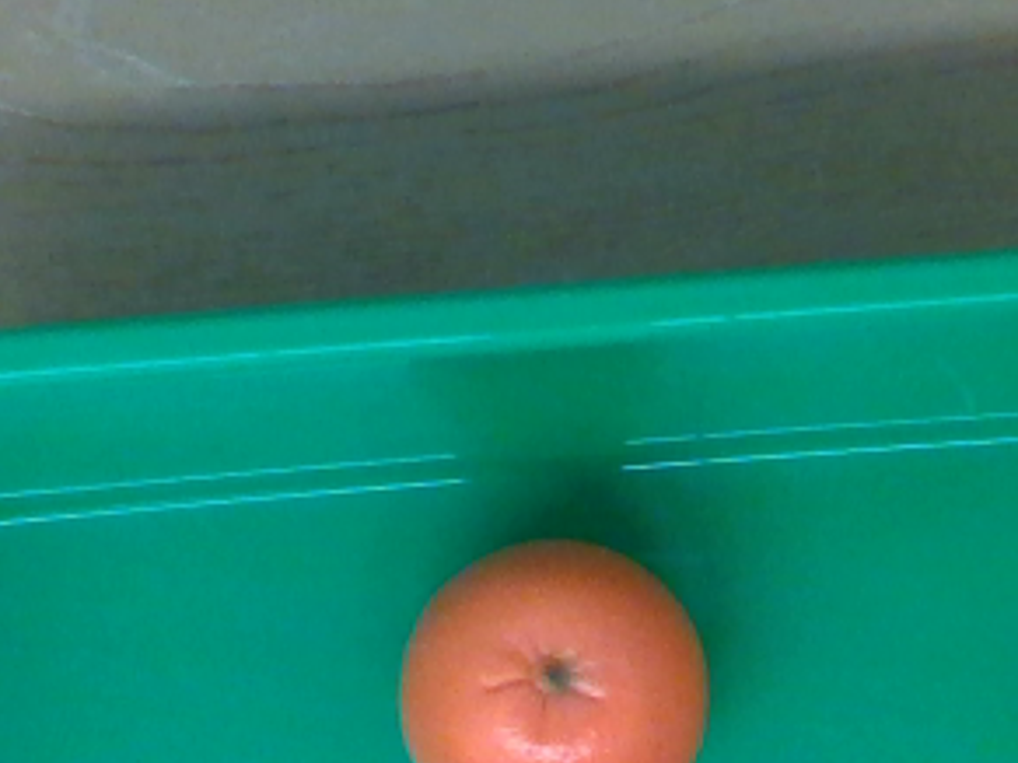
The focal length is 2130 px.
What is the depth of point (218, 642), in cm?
54.0
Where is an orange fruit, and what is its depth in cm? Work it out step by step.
Pixel: (554, 666)
Opposite edges: (400, 693), (704, 693)
Size in pixels = 704 − 400 = 304 px
Real size ≈ 6.9 cm
Distance = focal length × real size / size in pixels = 2130 × 6.9 / 304 = 48.3 cm
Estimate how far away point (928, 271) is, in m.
0.42
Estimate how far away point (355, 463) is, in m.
0.55
